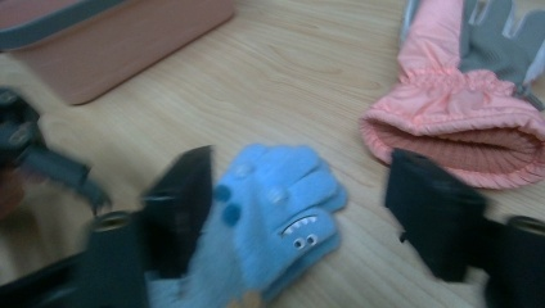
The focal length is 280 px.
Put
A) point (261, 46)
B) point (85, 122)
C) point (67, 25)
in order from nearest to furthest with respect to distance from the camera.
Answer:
1. point (67, 25)
2. point (85, 122)
3. point (261, 46)

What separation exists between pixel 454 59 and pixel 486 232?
0.165m

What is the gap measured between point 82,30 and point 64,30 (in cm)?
1.5

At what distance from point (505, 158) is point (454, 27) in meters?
0.108

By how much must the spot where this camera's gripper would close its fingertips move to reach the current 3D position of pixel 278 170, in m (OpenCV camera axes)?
(-0.005, 0.005, 0.079)

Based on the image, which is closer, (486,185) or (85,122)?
(486,185)

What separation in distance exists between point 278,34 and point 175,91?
0.141 m

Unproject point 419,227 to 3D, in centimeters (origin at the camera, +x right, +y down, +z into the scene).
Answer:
(4.2, 2.1, 7.8)

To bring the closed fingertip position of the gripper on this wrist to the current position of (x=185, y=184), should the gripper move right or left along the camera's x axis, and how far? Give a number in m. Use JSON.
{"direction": "left", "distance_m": 0.031}

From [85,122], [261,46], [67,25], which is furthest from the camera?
[261,46]

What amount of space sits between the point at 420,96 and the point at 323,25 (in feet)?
0.662

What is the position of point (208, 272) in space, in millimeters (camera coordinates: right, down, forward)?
(-34, 65, 151)

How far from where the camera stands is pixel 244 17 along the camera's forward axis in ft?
1.245

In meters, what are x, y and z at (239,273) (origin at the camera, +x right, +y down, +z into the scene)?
(-0.017, 0.065, 0.150)

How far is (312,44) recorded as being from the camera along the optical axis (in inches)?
12.13

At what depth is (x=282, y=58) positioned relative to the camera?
0.299m

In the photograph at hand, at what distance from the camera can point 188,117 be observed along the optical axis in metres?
0.262

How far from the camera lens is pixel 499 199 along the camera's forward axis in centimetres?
16.5

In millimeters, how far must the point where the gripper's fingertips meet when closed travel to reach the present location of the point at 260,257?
68

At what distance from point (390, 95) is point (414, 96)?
0.014m

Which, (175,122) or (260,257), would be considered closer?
(260,257)

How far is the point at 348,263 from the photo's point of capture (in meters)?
0.156

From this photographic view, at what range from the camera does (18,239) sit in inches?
8.00

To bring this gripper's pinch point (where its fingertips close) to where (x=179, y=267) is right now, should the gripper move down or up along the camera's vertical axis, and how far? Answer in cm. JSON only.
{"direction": "down", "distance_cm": 2.1}

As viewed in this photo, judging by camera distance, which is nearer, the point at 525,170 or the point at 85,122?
the point at 525,170

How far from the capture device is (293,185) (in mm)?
183

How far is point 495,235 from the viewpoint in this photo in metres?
0.064
